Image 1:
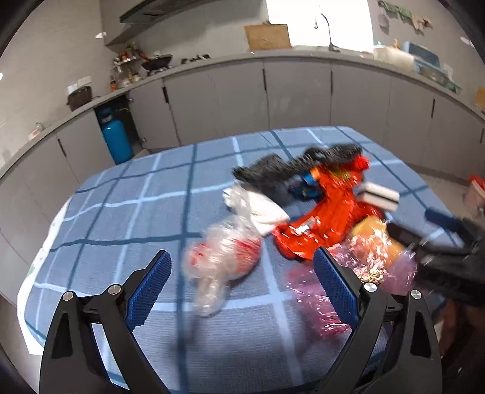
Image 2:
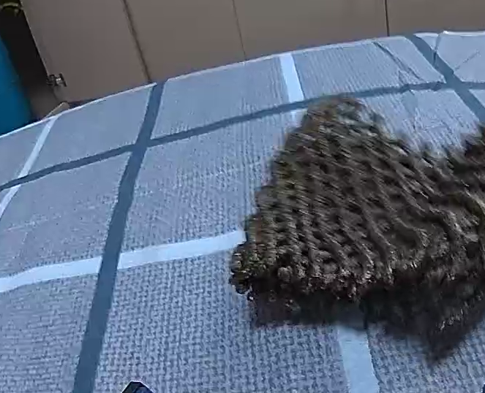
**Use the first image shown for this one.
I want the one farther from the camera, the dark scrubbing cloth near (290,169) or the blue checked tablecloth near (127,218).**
The blue checked tablecloth

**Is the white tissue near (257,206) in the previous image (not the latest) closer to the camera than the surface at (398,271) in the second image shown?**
Nope

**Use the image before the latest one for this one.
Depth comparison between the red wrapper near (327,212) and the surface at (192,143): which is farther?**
The surface at (192,143)

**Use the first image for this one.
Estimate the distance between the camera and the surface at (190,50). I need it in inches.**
~56.5 inches

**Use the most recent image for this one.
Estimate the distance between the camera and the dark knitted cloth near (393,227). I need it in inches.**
~5.5 inches

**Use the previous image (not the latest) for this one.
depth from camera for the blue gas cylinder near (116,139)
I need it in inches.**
~56.1 inches

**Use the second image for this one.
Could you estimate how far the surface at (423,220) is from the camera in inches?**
~5.3 inches

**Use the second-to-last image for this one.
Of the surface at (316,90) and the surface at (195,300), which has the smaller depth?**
The surface at (195,300)

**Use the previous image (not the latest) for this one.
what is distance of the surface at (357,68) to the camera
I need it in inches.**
~30.2 inches

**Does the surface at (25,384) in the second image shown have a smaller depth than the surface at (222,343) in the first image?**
Nope

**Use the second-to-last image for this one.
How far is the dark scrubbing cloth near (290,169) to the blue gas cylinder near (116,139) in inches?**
~70.2 inches

